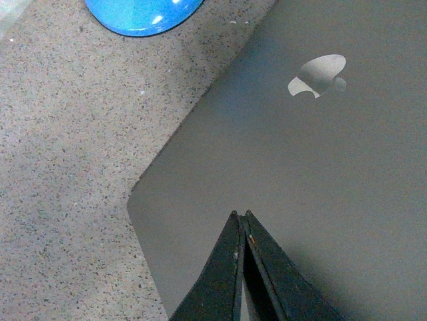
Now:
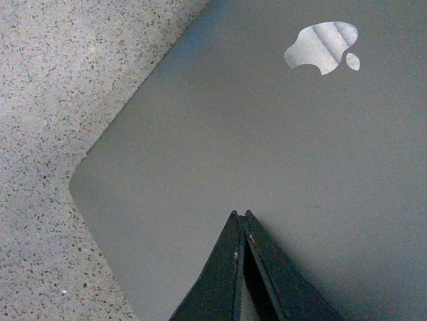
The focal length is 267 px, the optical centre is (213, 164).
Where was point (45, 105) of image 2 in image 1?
[105, 139]
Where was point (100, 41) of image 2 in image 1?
[148, 85]
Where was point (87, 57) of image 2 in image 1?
[138, 99]
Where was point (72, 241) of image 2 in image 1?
[129, 250]
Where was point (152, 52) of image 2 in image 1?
[191, 94]
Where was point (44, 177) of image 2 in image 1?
[105, 197]
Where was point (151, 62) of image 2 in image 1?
[190, 102]
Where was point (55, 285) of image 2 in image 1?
[116, 285]
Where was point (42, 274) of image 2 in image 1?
[105, 276]
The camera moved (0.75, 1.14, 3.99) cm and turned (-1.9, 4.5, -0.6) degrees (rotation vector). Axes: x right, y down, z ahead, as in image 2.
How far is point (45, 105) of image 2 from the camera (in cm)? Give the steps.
Same point in image 1: (105, 139)
Lens distortion: small
Without the rotation = (105, 139) rotated by (1.9, -4.5, 0.6) degrees = (80, 128)
Shift in x = 80 − 45 = 35 px
Pixels from centre = 80 − 213 = -133 px
Depth = (focal length × move right − pixels from centre × move ahead) ÷ shift = (267 × 0.75 − (-133) × 3.99) ÷ 35 = (200.25 − (-530.67)) ÷ 35 = 730.92 ÷ 35 = 20.9 cm
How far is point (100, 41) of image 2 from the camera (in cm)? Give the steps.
Same point in image 1: (148, 85)
Lens distortion: small
Without the rotation = (148, 85) rotated by (1.9, -4.5, 0.6) degrees = (125, 73)
Shift in y = 73 − 41 = 32 px
Pixels from centre = 73 − 164 = -91 px
Depth = (focal length × move down − pixels from centre × move ahead) ÷ shift = (267 × 1.14 − (-91) × 3.99) ÷ 32 = (304.38 − (-363.09)) ÷ 32 = 667.47 ÷ 32 = 20.9 cm
